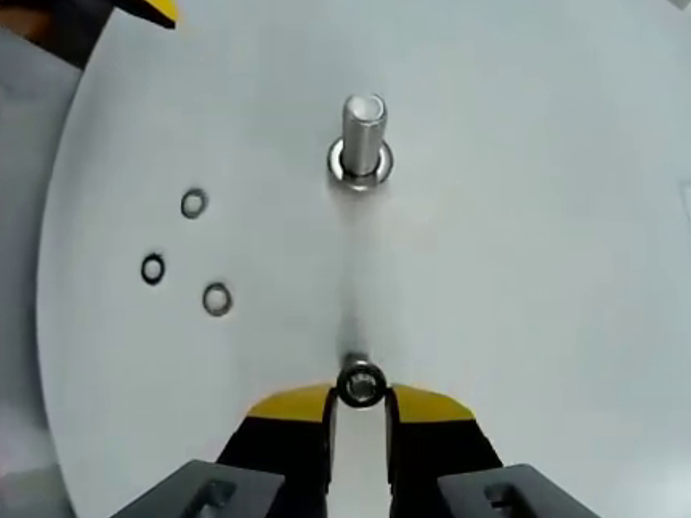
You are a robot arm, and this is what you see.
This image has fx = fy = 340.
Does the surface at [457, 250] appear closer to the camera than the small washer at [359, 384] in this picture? no
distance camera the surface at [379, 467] I'd say 6.5 in.
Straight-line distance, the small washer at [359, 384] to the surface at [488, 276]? Approximately 4.1 in.
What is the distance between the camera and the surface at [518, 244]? The camera is 7.4 in from the surface at [518, 244].
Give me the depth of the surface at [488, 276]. Approximately 7.3 in.
